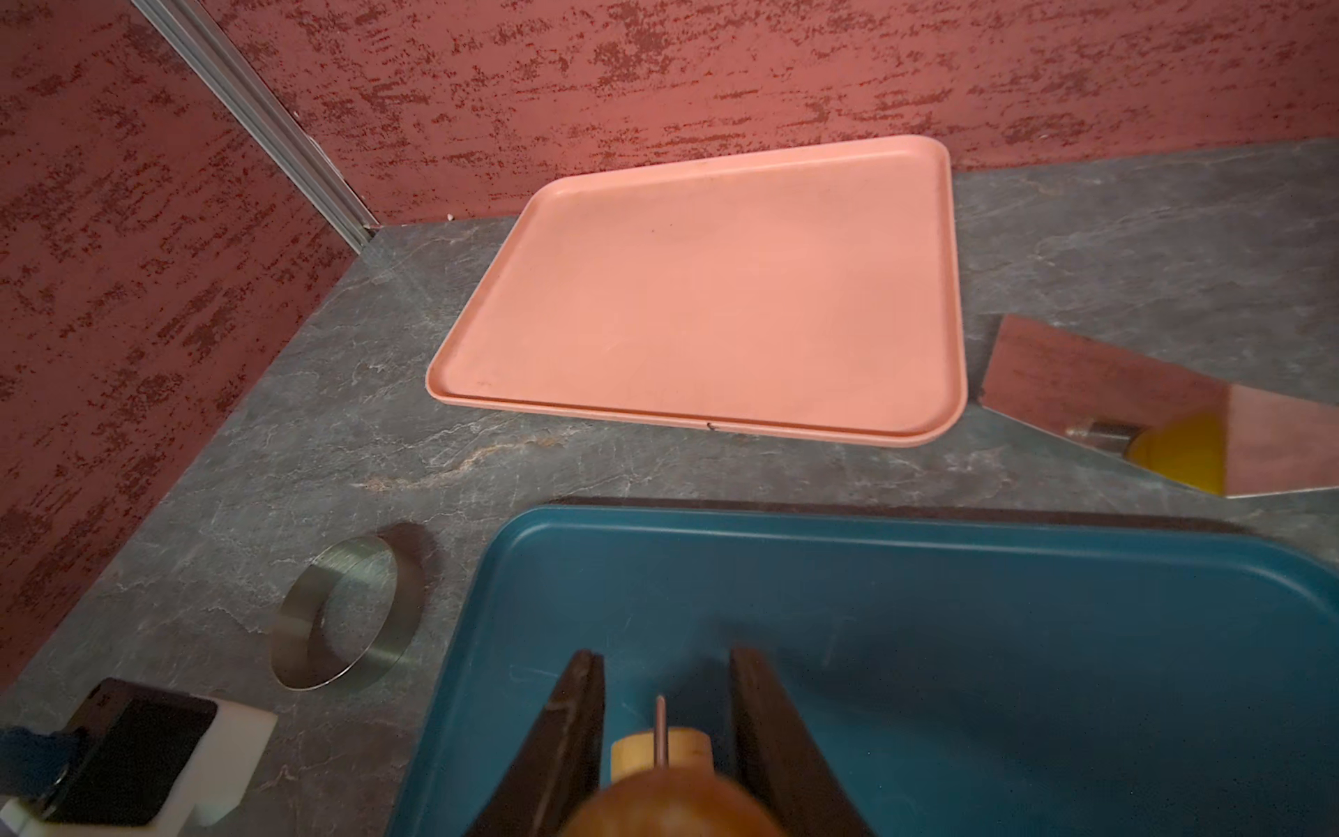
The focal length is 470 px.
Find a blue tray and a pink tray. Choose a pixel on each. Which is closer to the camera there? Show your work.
Blue tray: pixel (1029, 678), depth ≈ 18.8 cm
Pink tray: pixel (736, 294), depth ≈ 34.9 cm
Depths: 18.8 < 34.9
Answer: blue tray
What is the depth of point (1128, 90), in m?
0.317
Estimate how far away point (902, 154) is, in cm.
37.5
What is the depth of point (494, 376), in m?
0.375
